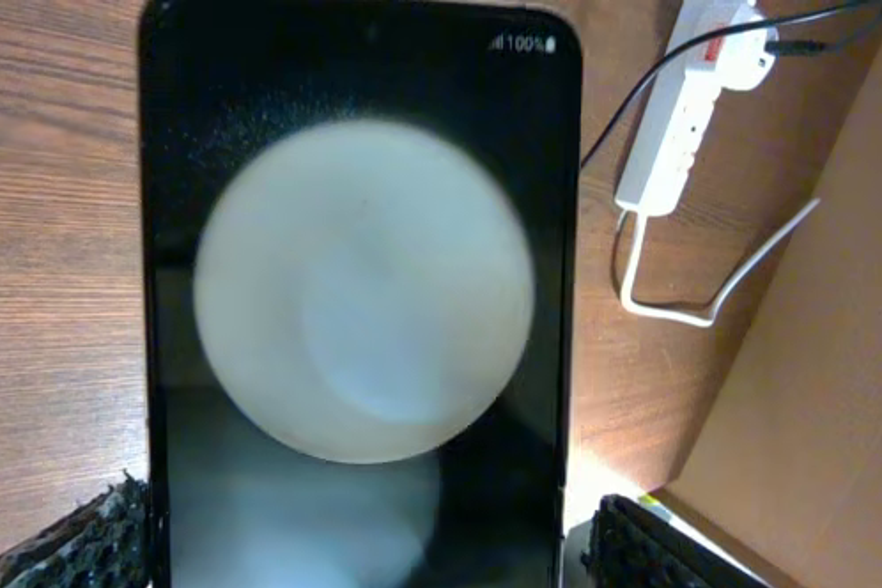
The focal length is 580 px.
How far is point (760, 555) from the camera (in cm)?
76.4
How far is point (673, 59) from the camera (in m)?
0.427
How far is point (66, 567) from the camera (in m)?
0.071
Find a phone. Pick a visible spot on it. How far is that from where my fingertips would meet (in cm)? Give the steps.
Where the fingertips would meet: at (378, 523), depth ≈ 9.5 cm
Phone: at (360, 124), depth ≈ 9.1 cm
Ahead = object depth − fingertip depth = 9.1 − 9.5 = -0.4 cm
Right of the fingertips ≈ -0.3 cm
Down from the fingertips ≈ -6.4 cm
Distance = √(ahead² + right² + down²) = √((-0.4)² + (-0.3)² + (-6.4)²) = 6.4 cm
